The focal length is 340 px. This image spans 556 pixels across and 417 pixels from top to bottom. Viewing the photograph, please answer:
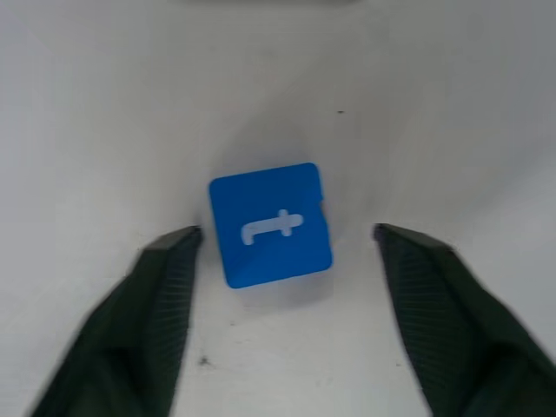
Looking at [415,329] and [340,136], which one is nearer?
[415,329]

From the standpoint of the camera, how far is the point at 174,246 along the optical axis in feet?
0.277

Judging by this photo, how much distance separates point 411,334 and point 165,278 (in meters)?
0.058

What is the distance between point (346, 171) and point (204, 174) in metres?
0.046

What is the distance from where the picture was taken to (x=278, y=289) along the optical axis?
0.110 metres

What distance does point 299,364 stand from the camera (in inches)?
4.32

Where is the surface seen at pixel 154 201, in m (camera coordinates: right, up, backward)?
(-0.037, 0.002, -0.105)

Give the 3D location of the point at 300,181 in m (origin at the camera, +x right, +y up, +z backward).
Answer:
(0.007, 0.007, -0.096)

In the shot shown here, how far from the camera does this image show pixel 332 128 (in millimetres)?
111

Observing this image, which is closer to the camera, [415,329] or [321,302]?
[415,329]

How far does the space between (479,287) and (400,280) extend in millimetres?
23

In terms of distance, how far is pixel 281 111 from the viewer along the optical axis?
110 mm

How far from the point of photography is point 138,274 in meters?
0.070

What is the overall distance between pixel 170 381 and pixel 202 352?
34 mm

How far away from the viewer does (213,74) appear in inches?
4.19

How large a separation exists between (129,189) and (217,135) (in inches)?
1.24

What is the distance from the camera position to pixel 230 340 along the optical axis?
0.352ft

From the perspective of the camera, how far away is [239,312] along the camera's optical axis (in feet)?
0.354

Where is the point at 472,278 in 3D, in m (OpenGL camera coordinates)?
(0.040, -0.014, -0.069)
